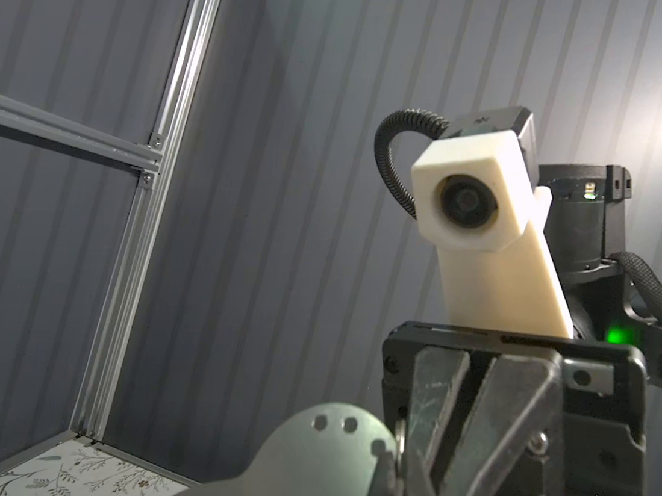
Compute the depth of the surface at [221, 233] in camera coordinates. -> Approximately 0.763 meters
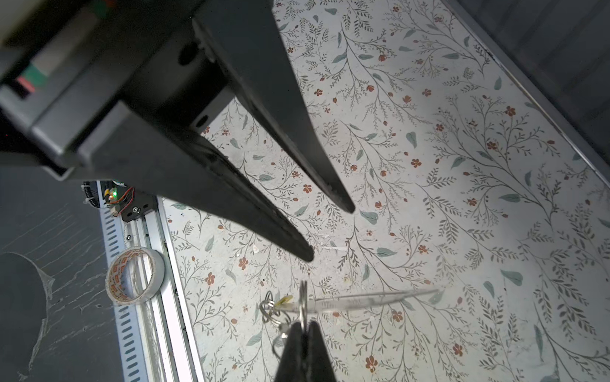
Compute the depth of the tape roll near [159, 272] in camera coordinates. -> Approximately 0.437 meters
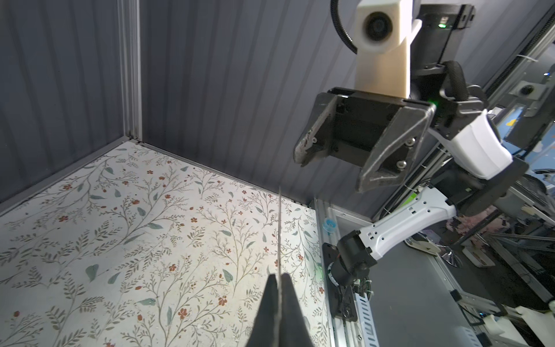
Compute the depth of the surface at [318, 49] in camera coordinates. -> Approximately 0.547 meters
